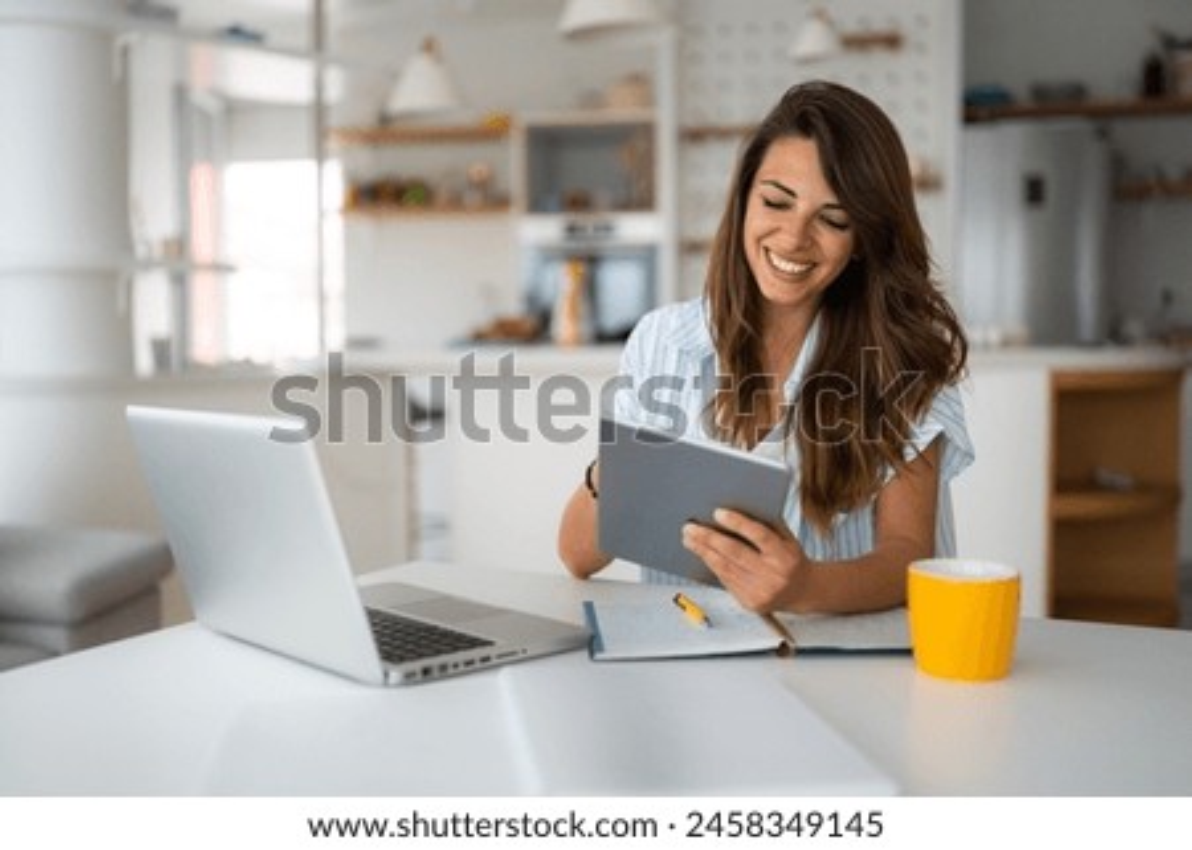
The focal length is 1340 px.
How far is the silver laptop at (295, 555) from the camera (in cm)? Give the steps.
Edges: (126, 407), (492, 668)
Physical size across the line of sight: about 37.0 cm
Apparent size = sqrt((492 - 126)^2 + (668 - 407)^2) = 450 px
Depth = focal length * physical size / apparent size = 1340 * 37.0 / 450 = 110.2 cm
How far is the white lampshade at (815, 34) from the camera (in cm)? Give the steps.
Edges: (815, 8), (815, 60)
Physical size across the line of sight: about 20.2 cm
Apparent size = 60 - 8 = 52 px
Depth = focal length * physical size / apparent size = 1340 * 20.2 / 52 = 520.5 cm
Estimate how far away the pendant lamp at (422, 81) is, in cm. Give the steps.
Edges: (425, 36), (425, 114)
Physical size across the line of sight: about 30.6 cm
Apparent size = 114 - 36 = 78 px
Depth = focal length * physical size / apparent size = 1340 * 30.6 / 78 = 525.7 cm
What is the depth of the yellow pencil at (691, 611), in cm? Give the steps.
Edges: (674, 594), (710, 626)
Physical size across the line of sight: about 4.5 cm
Apparent size = sqrt((710 - 674)^2 + (626 - 594)^2) = 48 px
Depth = focal length * physical size / apparent size = 1340 * 4.5 / 48 = 125.6 cm
